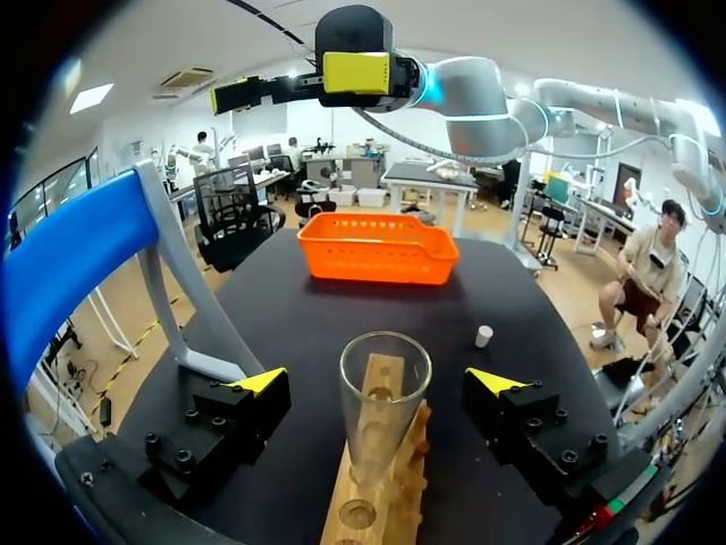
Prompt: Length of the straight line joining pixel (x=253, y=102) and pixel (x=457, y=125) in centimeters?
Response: Measured in 3D, the distance from pixel (x=253, y=102) to pixel (x=457, y=125) is 26.8cm.

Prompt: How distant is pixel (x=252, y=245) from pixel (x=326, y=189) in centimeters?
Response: The segment joining pixel (x=326, y=189) and pixel (x=252, y=245) has a length of 134.2cm.

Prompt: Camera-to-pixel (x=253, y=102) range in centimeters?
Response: The distance from the camera to pixel (x=253, y=102) is 12.9cm.

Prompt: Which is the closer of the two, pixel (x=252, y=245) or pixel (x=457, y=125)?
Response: Between pixel (x=252, y=245) and pixel (x=457, y=125), the one closer to the camera is pixel (x=457, y=125).

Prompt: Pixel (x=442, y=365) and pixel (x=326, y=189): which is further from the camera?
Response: Between pixel (x=326, y=189) and pixel (x=442, y=365), the one that lies farther from the camera is pixel (x=326, y=189).

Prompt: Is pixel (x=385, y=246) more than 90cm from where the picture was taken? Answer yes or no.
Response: No.

